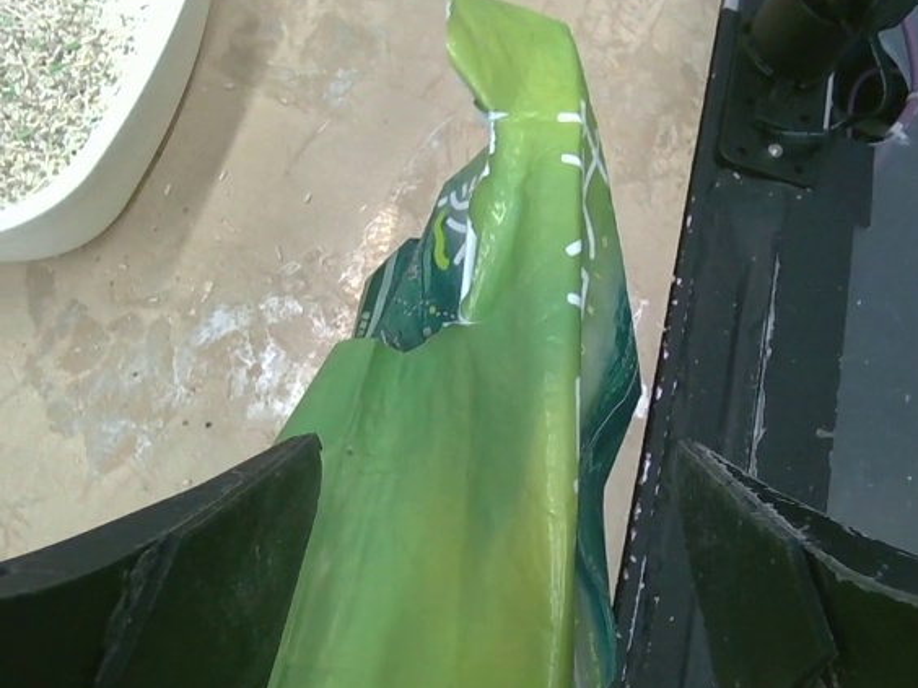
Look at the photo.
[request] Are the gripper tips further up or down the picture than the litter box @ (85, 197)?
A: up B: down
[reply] B
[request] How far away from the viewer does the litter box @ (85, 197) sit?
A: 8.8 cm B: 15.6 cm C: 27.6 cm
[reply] C
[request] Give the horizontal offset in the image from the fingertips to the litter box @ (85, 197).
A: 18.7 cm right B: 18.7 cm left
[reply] B
